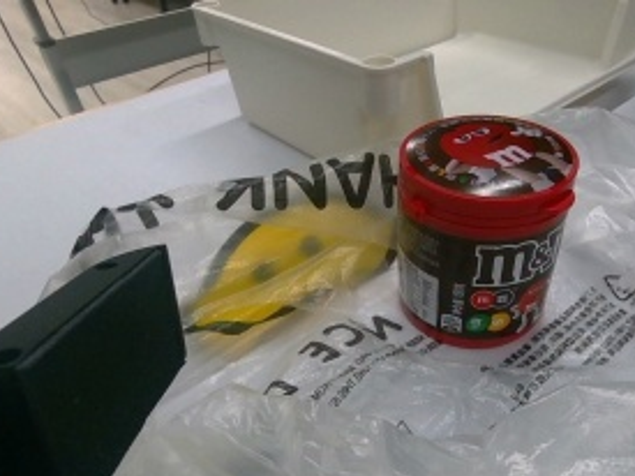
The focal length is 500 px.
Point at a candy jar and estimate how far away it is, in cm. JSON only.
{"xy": [486, 229], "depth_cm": 16.8}
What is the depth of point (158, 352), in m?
0.09
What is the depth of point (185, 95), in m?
0.42
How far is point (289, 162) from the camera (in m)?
0.33
